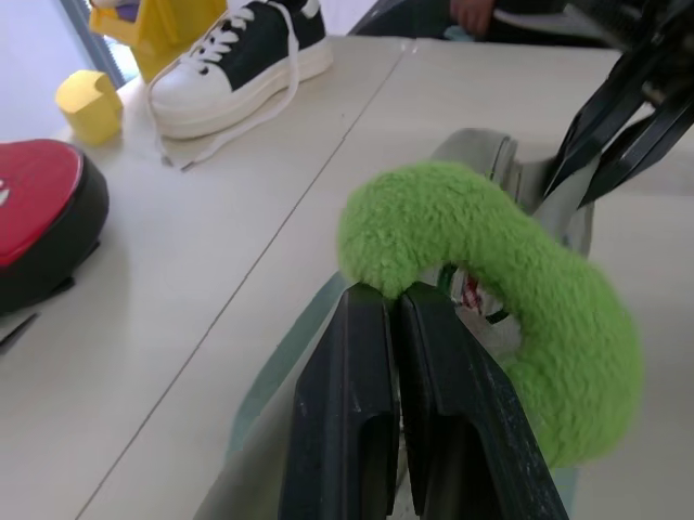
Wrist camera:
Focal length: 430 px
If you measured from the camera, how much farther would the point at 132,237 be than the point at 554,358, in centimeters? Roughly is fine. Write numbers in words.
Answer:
Thirty-one centimetres
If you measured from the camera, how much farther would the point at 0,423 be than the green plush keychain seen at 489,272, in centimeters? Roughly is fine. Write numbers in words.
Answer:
Nineteen centimetres
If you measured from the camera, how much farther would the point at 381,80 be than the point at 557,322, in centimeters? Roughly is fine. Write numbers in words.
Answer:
Forty-six centimetres
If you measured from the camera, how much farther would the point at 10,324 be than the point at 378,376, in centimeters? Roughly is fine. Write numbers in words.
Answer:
Twenty-eight centimetres
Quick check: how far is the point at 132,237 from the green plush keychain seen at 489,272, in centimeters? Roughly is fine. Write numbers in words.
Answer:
Thirty-eight centimetres
